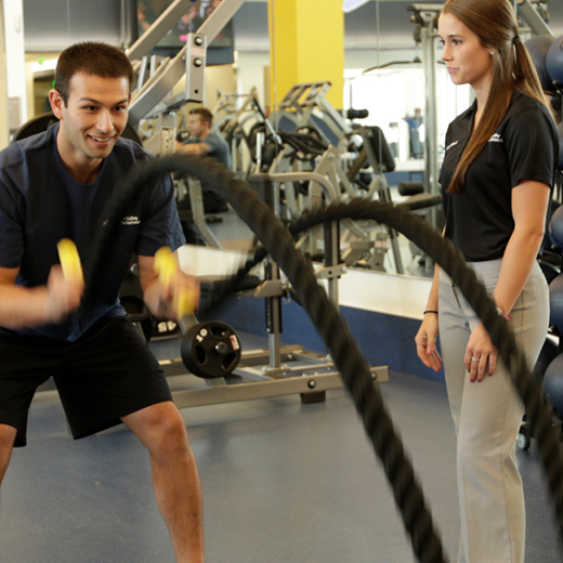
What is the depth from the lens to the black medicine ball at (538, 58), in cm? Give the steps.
Opposite edges: (543, 34), (546, 93)
True size across the line of sight ~ 21.1 cm
Size in the image = sqrt((546 - 543)**2 + (93 - 34)**2) = 59 px
Focal length ~ 1090 px
Depth = focal length * true size / size in the image = 1090 * 21.1 / 59 = 389.8 cm
